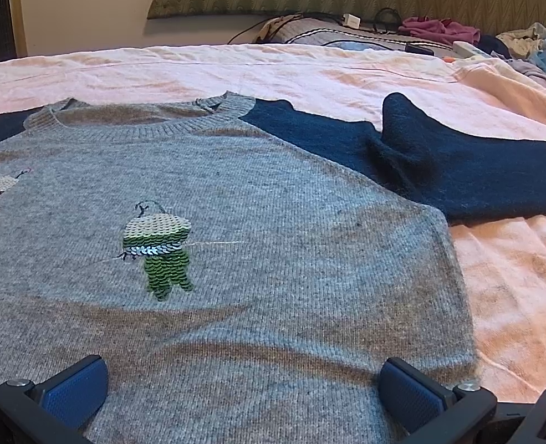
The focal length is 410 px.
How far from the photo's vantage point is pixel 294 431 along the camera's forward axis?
0.392 feet

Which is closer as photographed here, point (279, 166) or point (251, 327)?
point (251, 327)

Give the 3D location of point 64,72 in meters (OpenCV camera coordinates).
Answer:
(-0.282, -0.214, 0.495)

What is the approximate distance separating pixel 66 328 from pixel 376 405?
0.12 m

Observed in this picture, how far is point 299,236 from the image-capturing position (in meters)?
0.20

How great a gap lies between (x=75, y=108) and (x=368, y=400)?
345mm

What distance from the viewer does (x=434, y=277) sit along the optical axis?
178 mm

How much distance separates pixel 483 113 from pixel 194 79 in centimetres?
32.9

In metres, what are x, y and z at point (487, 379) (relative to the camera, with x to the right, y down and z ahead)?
(0.085, 0.059, 0.137)

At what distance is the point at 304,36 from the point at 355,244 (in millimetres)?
907

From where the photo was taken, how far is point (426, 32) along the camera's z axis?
1.20m

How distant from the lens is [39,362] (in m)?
0.13

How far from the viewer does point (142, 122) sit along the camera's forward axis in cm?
33.3

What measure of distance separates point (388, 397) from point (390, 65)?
528mm

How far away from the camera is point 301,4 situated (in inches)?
49.10

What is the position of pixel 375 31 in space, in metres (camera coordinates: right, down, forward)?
(0.311, -0.574, 1.126)

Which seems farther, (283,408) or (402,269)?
(402,269)

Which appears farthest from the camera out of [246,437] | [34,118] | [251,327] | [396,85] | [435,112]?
[396,85]

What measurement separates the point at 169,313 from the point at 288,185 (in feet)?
0.39

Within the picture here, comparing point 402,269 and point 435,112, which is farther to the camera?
point 435,112

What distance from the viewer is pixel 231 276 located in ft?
0.59

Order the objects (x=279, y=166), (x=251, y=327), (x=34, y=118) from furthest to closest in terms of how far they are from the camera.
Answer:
1. (x=34, y=118)
2. (x=279, y=166)
3. (x=251, y=327)

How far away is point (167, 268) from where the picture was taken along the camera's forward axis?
18.1cm
